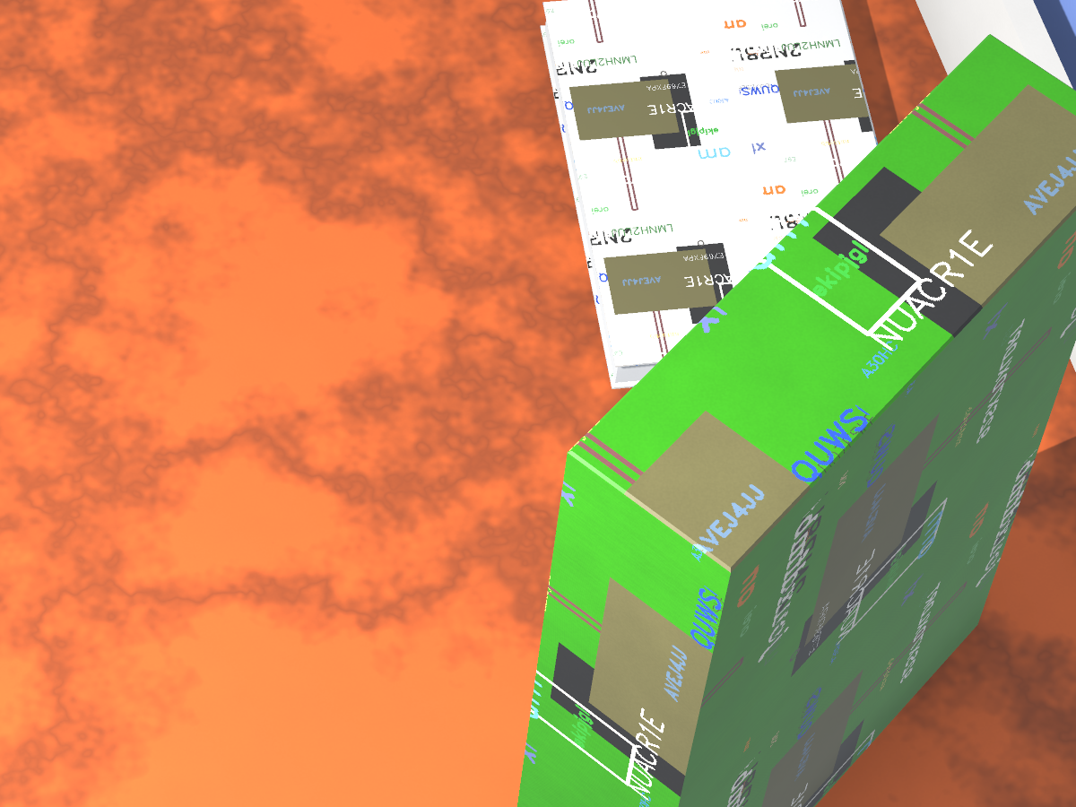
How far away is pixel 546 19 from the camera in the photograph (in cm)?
140.8

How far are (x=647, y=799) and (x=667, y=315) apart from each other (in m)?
0.292

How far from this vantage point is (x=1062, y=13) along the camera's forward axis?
4.488 ft

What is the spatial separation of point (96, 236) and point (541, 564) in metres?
0.215

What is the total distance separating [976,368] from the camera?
1049mm

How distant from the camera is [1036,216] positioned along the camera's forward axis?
1031mm

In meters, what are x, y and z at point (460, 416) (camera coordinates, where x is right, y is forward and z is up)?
(-0.028, 1.323, -0.005)

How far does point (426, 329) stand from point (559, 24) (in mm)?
144

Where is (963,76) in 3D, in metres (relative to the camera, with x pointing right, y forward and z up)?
(0.124, 1.057, 0.095)

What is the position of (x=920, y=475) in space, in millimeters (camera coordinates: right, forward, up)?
(113, 1074, -21)

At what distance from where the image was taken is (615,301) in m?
1.337

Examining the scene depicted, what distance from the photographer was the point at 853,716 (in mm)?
1207

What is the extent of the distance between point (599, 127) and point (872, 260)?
0.375m

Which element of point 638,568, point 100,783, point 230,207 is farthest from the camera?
point 230,207

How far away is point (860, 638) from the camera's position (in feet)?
3.747

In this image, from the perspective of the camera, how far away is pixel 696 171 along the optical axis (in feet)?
4.502

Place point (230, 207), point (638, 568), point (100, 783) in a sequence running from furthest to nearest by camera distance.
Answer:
point (230, 207) → point (100, 783) → point (638, 568)

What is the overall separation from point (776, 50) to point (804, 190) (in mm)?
68

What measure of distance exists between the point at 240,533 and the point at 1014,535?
0.279 meters

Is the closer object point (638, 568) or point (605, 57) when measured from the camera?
point (638, 568)

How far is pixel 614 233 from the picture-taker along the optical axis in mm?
1354

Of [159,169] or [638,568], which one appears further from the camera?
[159,169]
